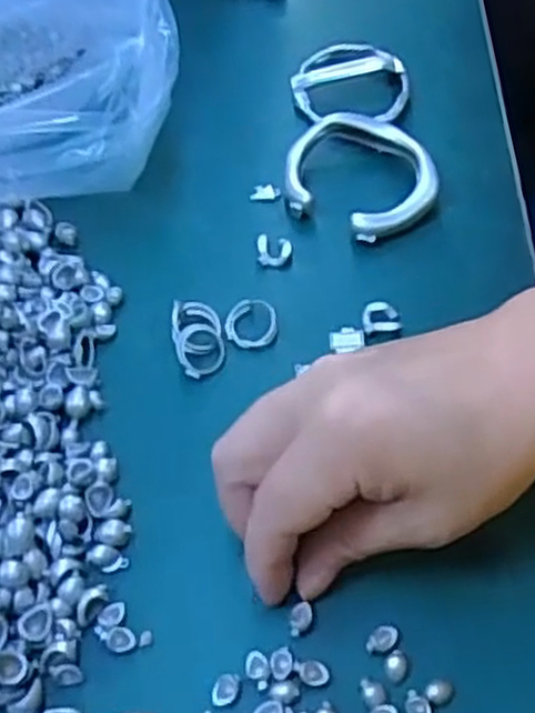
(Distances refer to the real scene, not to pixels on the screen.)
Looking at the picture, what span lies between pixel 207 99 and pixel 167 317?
0.477ft

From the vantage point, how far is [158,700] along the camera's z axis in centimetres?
27.9

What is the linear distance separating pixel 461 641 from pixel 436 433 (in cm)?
8.3

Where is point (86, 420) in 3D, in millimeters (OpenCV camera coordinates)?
(-71, 25, 341)

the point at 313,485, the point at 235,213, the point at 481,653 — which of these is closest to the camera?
the point at 313,485

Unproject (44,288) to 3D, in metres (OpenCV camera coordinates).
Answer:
(-0.095, -0.029, 0.372)

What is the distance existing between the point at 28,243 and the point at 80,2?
12.5 centimetres

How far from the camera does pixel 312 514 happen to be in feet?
0.85

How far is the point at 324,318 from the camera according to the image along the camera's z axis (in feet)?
1.18

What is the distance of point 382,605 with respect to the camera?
29.3 centimetres

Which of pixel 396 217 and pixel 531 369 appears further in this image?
pixel 396 217

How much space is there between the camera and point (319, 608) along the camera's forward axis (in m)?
0.29

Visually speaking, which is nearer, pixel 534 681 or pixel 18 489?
pixel 534 681

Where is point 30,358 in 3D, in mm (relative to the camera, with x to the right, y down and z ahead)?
(-94, 1, 348)

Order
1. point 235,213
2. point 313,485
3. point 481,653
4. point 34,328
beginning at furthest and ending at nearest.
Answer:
point 235,213, point 34,328, point 481,653, point 313,485

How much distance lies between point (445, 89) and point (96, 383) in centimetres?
23.3

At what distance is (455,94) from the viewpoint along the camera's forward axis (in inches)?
16.99

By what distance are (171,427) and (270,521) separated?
0.283 ft

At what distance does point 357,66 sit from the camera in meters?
0.44

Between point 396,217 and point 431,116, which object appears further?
point 431,116

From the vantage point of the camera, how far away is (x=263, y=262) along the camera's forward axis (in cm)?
38.3

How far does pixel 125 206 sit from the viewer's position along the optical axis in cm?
41.2

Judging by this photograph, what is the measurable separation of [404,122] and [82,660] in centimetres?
28.4
